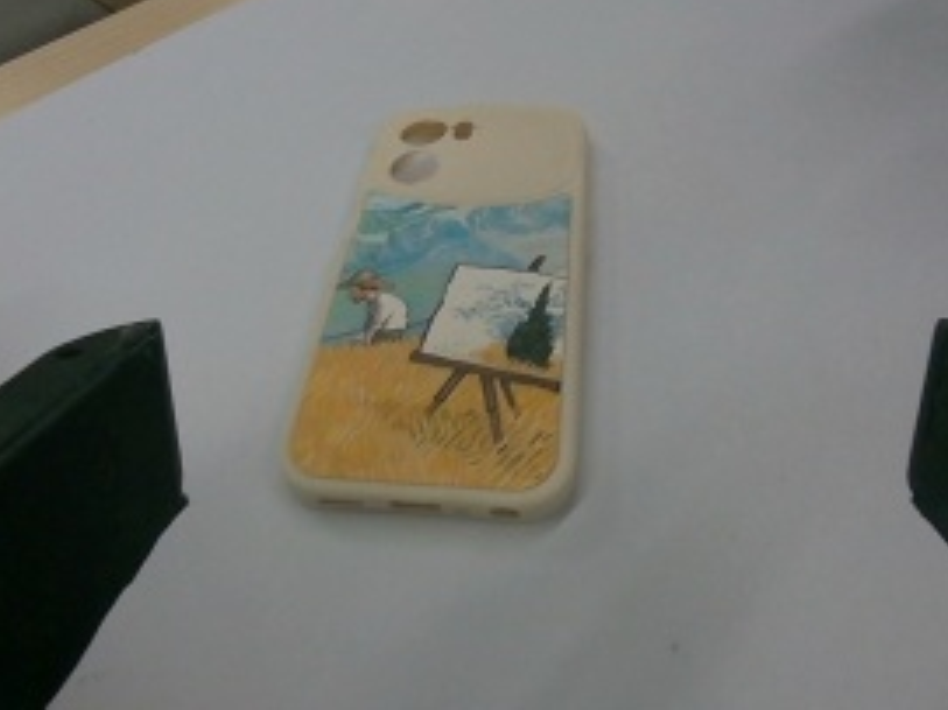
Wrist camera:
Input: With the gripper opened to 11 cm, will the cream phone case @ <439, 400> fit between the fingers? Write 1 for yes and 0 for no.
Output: 1
